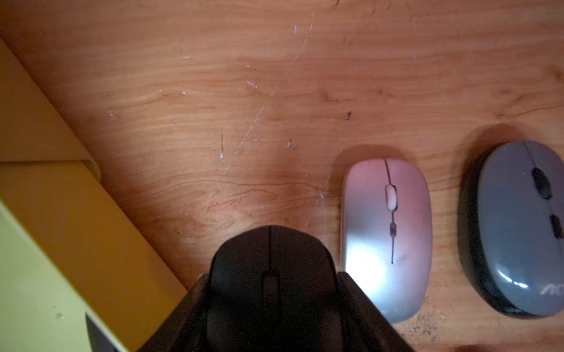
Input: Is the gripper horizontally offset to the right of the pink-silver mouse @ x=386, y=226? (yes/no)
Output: no
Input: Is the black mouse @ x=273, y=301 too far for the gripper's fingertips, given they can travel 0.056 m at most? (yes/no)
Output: no
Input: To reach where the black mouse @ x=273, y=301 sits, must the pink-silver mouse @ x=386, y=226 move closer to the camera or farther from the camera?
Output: closer
